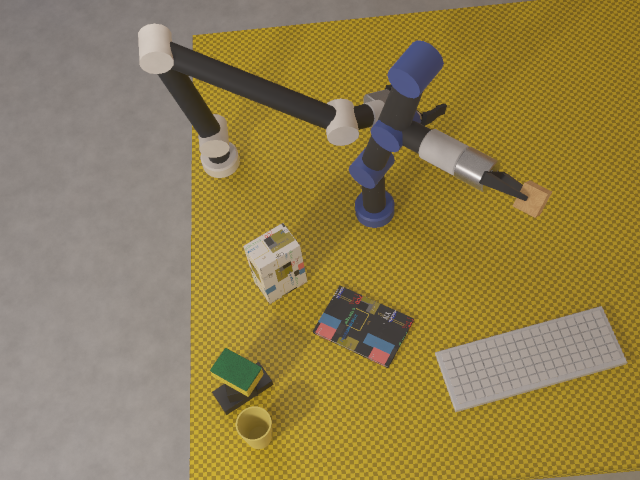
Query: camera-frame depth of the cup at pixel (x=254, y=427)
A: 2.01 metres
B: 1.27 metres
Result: A
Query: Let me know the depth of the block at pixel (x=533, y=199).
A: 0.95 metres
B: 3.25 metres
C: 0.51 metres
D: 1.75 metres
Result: D
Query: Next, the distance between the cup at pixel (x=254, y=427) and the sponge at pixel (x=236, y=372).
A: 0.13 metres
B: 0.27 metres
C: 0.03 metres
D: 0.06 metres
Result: A
